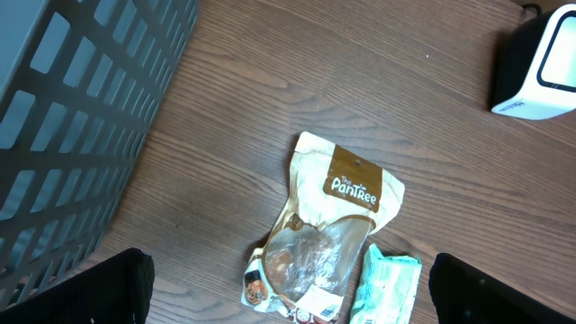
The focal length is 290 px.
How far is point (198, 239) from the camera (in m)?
0.355
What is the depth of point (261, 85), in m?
0.372
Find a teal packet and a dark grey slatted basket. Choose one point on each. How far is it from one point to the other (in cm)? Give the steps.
Teal packet: pixel (382, 305), depth ~ 35.9 cm
Dark grey slatted basket: pixel (93, 52), depth ~ 16.6 cm
Difference across the image ~ 33.0 cm
Depth difference = 35.9 - 16.6 = 19.3 cm
Distance = sqrt(difference across the image**2 + depth difference**2) = sqrt(33.0**2 + 19.3**2) = 38.2 cm
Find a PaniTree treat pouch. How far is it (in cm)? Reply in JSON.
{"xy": [345, 199], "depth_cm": 33.1}
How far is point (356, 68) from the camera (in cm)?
39.1
